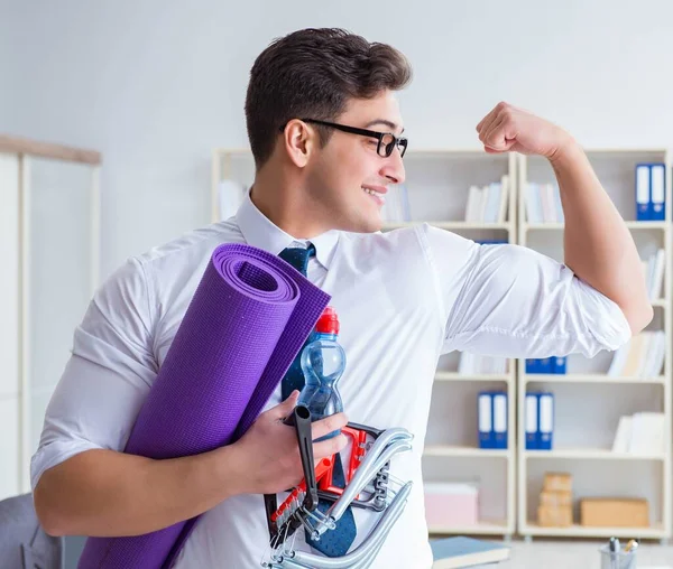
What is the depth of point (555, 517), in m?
5.08
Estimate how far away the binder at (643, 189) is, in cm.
500.0
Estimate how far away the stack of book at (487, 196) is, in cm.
508.6
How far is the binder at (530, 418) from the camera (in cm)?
505.1
